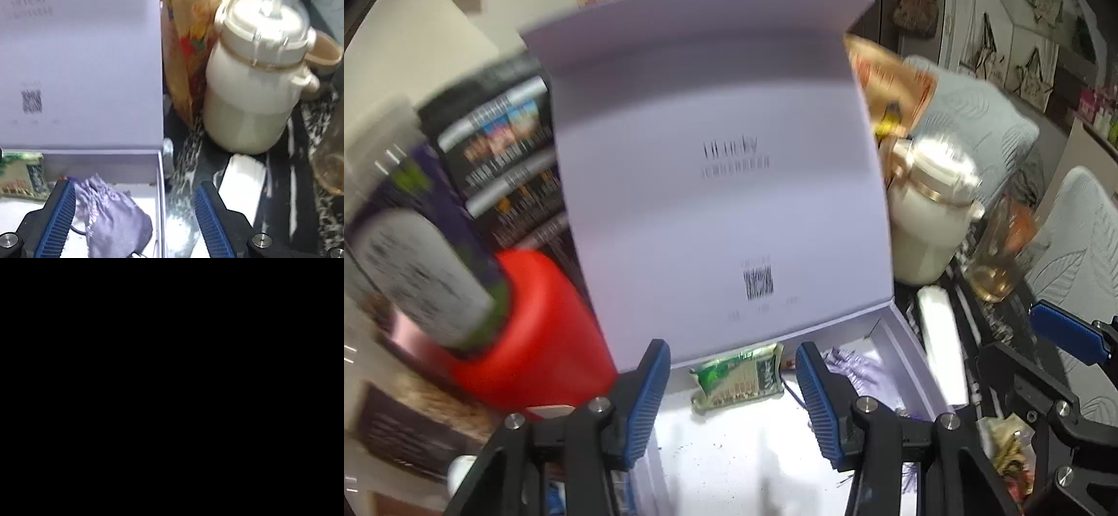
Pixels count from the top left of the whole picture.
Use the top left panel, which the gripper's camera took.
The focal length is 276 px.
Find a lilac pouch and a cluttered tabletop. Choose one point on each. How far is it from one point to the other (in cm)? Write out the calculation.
Lilac pouch: at (114, 224), depth ≈ 20.6 cm
Cluttered tabletop: at (289, 166), depth ≈ 26.8 cm
Gap across the image ≈ 18.9 cm
Depth gap = 26.8 − 20.6 = 6.2 cm
Total distance = √(gap across the image² + depth gap²) = √(18.9² + 6.2²) = 19.9 cm
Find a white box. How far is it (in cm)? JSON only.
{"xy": [161, 211], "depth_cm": 20.3}
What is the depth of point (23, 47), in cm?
21.9
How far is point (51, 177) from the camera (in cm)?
25.0
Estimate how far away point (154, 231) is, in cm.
23.0
